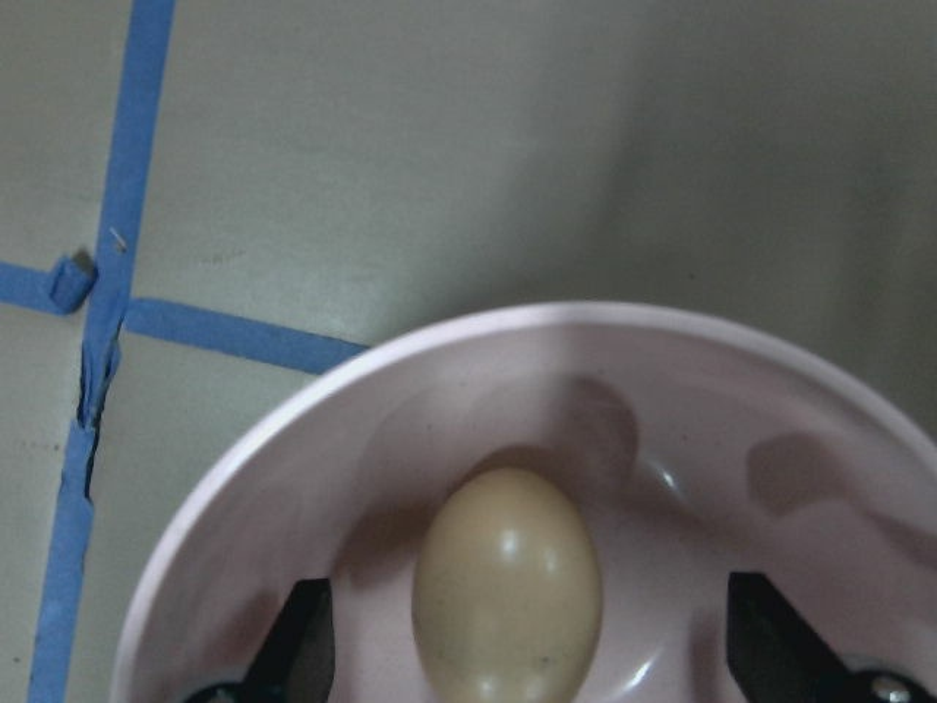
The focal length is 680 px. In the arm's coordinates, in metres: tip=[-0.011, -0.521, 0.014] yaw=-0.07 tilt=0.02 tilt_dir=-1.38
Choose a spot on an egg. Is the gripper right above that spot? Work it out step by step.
Egg: pixel (505, 579)
Going straight down, the gripper lands at: (524, 597)
Error right in the picture ≈ -0.006 m
Error up in the picture ≈ 0.013 m
Picture right, in the arm's axes = (cos(yaw), sin(yaw)) = (cos(-0.07), sin(-0.07)) = (0.998, -0.070)
Picture up, in the arm's axes = (-sin(yaw), cos(yaw)) = (0.070, 0.998)
Move = error right × picture right + error up × picture up = -0.006 × (0.998, -0.070) + 0.013 × (0.070, 0.998) = (-0.005, 0.013) m
Goal = tip + move = (-0.011, -0.521) + (-0.005, 0.013) = (-0.016, -0.508) m
Length of the move = √((-0.005)² + 0.013²) = 0.014 m
Lined up (within 0.02 m)? 0.014 < 0.02, so yes
